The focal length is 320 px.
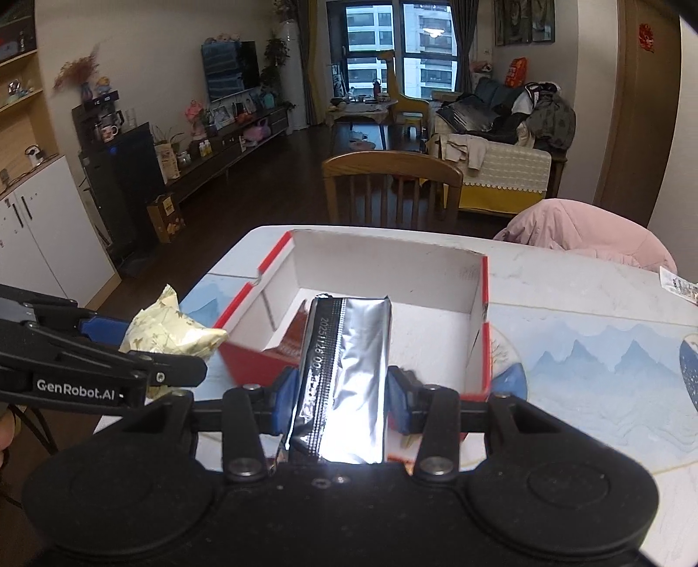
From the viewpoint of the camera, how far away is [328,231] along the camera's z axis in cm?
44.6

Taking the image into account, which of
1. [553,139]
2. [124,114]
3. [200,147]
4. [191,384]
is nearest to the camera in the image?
[191,384]

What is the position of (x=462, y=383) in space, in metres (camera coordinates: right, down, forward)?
(0.147, 0.106, 0.372)

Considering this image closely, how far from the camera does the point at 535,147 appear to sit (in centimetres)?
159.9

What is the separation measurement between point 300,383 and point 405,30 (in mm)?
5131

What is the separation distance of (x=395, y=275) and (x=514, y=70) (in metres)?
3.034

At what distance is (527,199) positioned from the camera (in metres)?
1.733

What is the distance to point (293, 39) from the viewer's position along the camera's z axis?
136.94 inches

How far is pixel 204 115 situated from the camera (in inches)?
107.80

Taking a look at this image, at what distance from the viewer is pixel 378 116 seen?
299.7cm

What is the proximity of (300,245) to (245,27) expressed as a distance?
4.299 m

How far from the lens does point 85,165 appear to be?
1.575 m

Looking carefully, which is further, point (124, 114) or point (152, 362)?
point (124, 114)

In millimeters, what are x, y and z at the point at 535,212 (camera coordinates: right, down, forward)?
(500, -221, 719)

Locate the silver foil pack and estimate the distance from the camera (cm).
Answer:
(344, 370), 13.9 cm

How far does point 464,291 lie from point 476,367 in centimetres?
14.9

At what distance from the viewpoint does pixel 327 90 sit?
4.148m

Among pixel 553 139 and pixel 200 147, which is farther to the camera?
pixel 200 147
